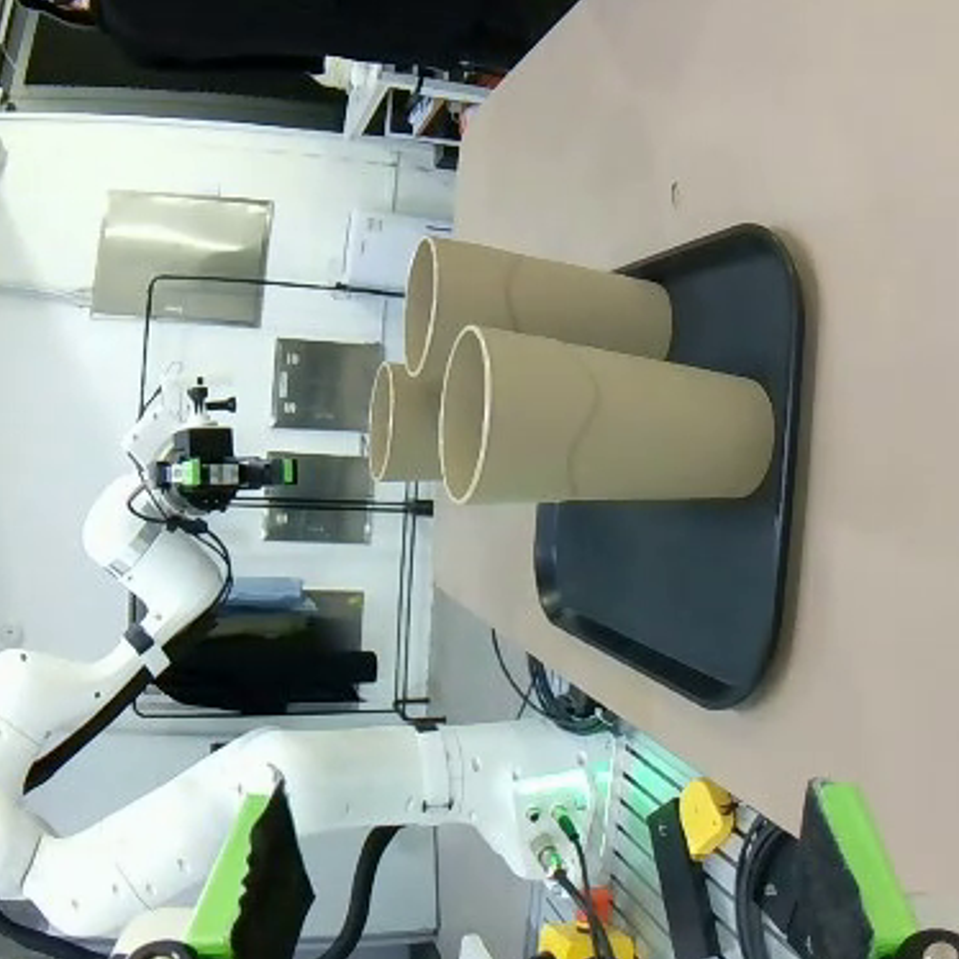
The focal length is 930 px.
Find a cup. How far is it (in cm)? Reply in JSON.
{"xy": [460, 283], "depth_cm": 50.9}
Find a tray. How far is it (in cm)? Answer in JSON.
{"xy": [670, 588], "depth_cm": 56.6}
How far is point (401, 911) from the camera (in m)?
4.595
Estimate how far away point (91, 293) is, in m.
3.782
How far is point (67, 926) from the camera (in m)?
0.815
